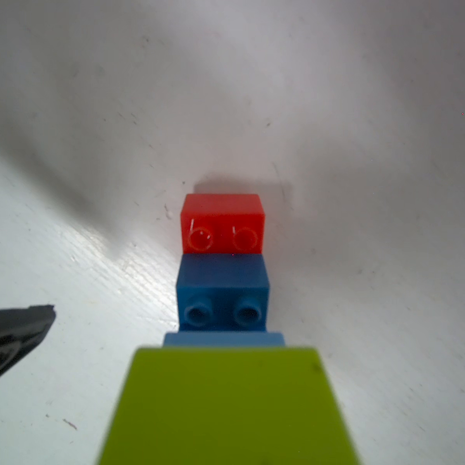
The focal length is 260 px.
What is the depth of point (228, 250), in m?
0.095
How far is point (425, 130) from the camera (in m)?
0.109
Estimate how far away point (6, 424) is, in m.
0.147
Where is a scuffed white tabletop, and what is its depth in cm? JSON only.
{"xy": [409, 201], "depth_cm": 11.7}
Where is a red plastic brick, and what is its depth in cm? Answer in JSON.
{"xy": [222, 219], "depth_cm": 9.2}
